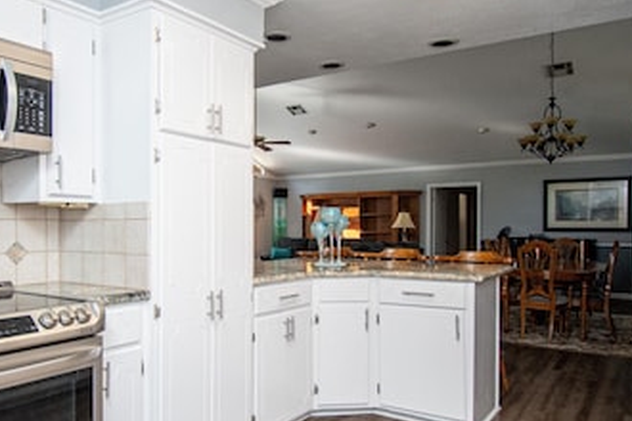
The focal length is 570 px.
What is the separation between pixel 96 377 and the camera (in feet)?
6.46

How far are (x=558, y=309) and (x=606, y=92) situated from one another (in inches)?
95.1

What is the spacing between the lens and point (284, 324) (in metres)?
3.18

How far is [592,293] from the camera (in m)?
7.34

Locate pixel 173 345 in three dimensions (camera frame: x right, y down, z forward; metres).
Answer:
(-0.63, 0.60, 2.41)

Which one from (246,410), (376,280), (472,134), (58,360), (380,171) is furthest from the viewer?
(380,171)

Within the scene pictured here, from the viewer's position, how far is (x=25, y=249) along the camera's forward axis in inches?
98.1

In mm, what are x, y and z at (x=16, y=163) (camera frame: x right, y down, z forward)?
(-1310, -204, 2341)

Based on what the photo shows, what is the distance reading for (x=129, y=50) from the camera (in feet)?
7.98

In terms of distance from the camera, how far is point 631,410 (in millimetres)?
3822

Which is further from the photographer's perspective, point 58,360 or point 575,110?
point 575,110

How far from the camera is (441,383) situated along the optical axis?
3.36m

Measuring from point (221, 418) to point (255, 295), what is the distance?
641 mm

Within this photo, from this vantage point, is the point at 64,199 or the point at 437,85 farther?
the point at 437,85

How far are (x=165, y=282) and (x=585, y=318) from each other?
16.6 ft

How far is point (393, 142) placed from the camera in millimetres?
9486

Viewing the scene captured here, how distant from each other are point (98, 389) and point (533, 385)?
3.41 m

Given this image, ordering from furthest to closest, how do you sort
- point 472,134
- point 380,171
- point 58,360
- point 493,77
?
1. point 380,171
2. point 472,134
3. point 493,77
4. point 58,360

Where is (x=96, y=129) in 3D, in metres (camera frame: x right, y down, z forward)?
(-0.99, -0.36, 2.46)

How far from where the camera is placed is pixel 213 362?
2639 mm

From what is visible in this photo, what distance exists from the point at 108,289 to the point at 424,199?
9480 millimetres

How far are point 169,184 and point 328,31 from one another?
1754mm
